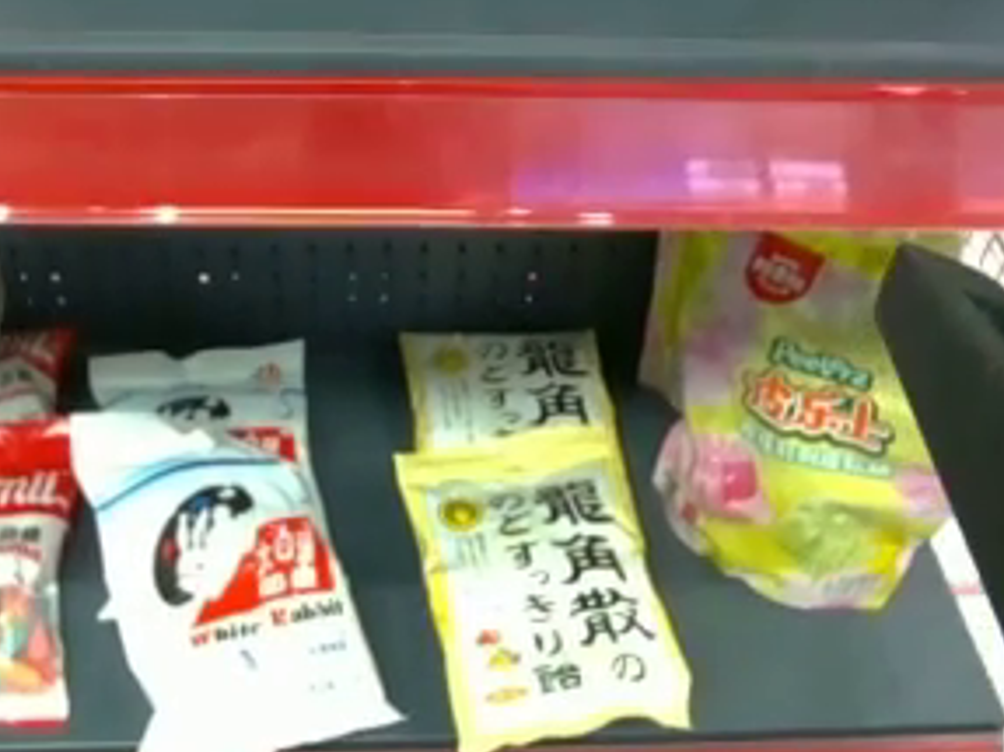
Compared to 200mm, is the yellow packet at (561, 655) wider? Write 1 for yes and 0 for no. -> 0
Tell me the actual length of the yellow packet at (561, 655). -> ~172mm.
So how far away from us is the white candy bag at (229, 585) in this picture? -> ~579mm.
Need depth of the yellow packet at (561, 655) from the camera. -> ~581mm.
